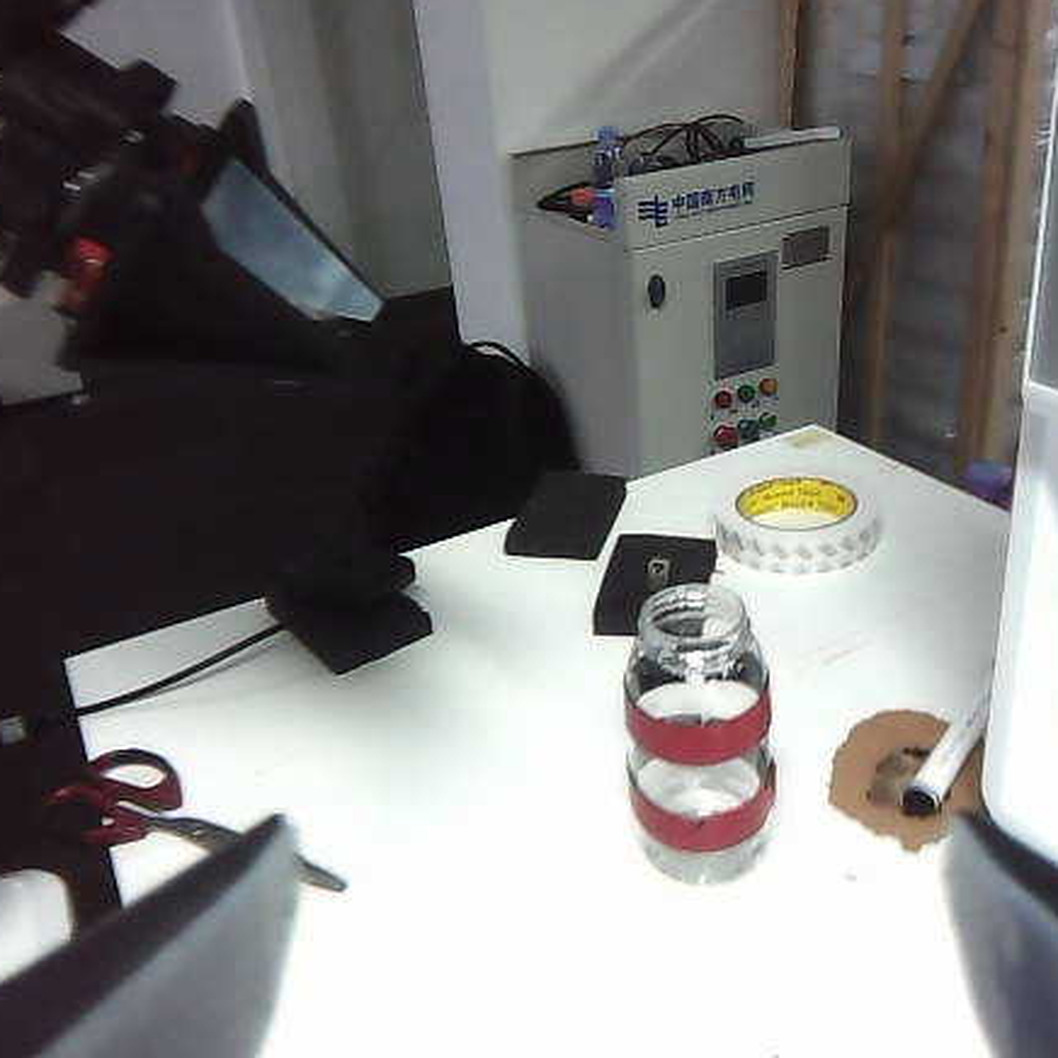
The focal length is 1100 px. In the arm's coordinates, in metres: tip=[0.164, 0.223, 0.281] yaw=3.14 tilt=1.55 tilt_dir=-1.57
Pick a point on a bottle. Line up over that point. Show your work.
Bottle: pixel (700, 765)
Going straight down, the gripper lands: below the image
Offset right in the image ≈ 0.037 m
Offset up in the image ≈ 0.276 m
Image right, in the arm's axes = (cos(yaw), sin(yaw)) = (cos(3.14), sin(3.14)) = (-1.000, 0.002)
Image up, in the arm's axes = (-sin(yaw), cos(yaw)) = (-0.002, -1.000)
Move = offset right × image right + offset up × image up = 0.037 × (-1.000, 0.002) + 0.276 × (-0.002, -1.000) = (-0.038, -0.276) m
Target = tip + move = (0.164, 0.223) + (-0.038, -0.276) = (0.126, -0.053) m
Distance to move = √((-0.038)² + (-0.276)²) = 0.279 m
Already lined up (within 0.02 m)? 0.279 ≥ 0.02, so no
